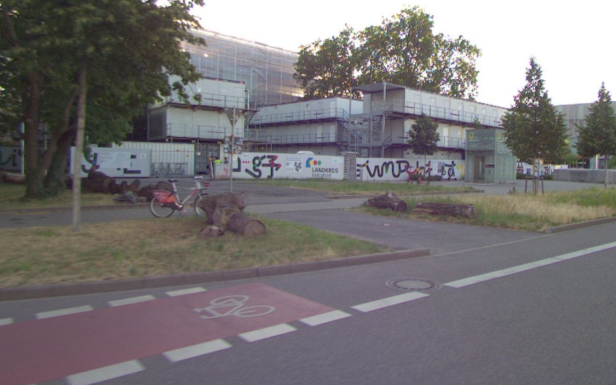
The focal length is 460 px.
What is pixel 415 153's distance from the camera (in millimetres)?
44748

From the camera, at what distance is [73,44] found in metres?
8.50

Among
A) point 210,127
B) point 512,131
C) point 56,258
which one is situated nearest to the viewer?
point 56,258

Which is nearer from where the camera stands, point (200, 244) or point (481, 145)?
point (200, 244)

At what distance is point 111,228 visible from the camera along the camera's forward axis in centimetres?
1000

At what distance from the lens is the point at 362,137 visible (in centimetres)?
4829

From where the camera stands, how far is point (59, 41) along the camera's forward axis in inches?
311

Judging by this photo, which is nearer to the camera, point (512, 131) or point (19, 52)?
point (19, 52)

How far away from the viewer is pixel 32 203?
14384 mm

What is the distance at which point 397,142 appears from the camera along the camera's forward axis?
42.8 meters

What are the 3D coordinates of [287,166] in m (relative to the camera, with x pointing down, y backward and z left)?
(-1.95, -35.73, 1.50)

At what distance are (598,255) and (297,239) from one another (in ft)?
18.0

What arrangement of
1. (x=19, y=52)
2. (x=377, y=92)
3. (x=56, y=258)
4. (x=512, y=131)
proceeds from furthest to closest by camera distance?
(x=377, y=92), (x=512, y=131), (x=19, y=52), (x=56, y=258)

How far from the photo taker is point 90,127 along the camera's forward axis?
15.1m

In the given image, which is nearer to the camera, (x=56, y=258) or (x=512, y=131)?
(x=56, y=258)

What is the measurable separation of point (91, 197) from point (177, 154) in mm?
21742

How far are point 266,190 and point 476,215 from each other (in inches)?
402

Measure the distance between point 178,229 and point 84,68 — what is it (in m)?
3.69

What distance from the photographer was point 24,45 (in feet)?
28.8

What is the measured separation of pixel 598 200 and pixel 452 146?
32.8m

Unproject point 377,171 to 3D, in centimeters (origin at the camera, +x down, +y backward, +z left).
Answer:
(-186, -4108, -635)

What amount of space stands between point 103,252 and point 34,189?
965 cm

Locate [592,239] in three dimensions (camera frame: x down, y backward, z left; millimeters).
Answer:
(998, -9658, -6282)
